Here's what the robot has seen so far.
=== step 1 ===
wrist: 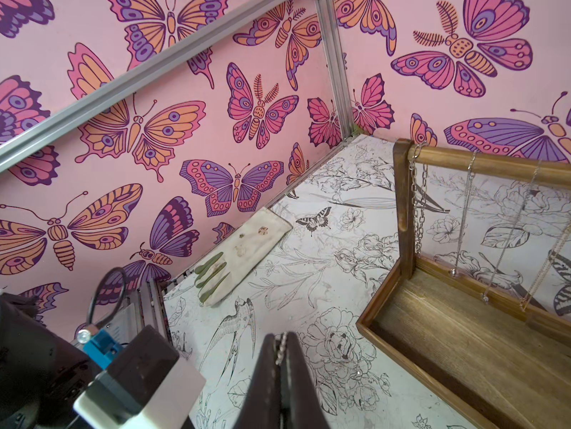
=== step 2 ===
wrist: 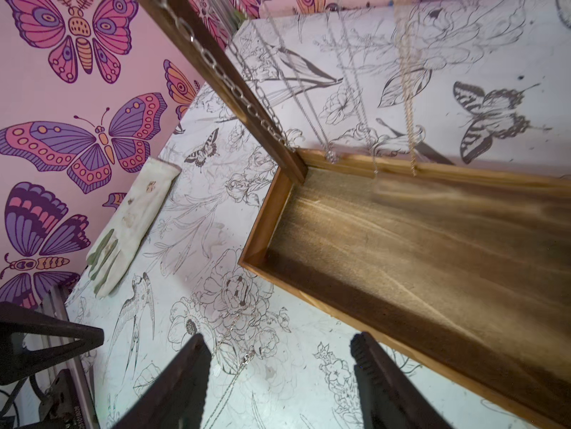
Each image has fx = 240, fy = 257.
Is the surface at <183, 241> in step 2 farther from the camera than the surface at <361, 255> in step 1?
nope
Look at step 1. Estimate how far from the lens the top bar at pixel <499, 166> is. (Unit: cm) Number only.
20.7
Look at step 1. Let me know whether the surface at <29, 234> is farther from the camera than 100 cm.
nope
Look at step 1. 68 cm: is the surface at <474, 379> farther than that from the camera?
nope
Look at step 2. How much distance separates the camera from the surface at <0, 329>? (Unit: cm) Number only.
17.5
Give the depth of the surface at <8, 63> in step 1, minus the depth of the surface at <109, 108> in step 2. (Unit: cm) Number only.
-12.8
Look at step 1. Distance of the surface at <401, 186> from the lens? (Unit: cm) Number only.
29.0
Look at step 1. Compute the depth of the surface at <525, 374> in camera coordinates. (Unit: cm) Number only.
29.9
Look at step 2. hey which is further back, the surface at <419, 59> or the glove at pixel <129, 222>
glove at pixel <129, 222>
